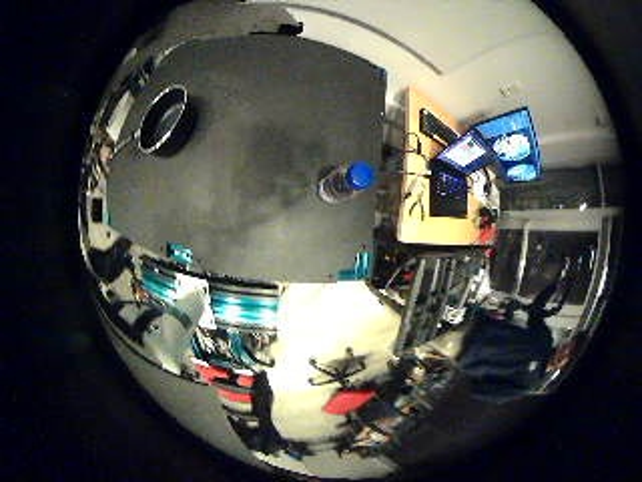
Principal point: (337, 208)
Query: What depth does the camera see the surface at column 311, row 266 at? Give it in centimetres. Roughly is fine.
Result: Approx. 38 centimeters.
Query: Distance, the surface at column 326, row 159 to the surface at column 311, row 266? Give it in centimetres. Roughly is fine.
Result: Approx. 29 centimeters.
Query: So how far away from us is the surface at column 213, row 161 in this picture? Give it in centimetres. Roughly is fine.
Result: Approx. 30 centimeters.
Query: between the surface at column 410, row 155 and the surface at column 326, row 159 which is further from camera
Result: The surface at column 410, row 155.
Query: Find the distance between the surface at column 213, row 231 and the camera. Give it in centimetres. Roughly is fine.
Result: Approx. 29 centimeters.
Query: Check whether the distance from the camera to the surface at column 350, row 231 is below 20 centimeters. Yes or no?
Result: No.
